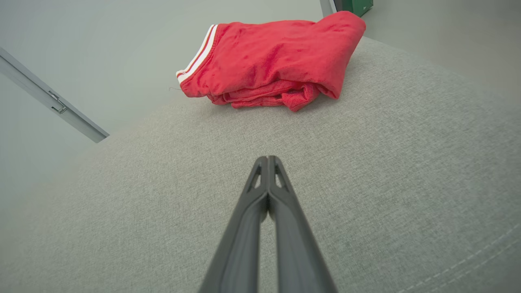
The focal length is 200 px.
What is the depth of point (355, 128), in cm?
18.4
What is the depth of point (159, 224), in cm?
20.5
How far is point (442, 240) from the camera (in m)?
0.122
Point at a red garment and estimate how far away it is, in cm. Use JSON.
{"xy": [268, 64], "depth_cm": 22.0}
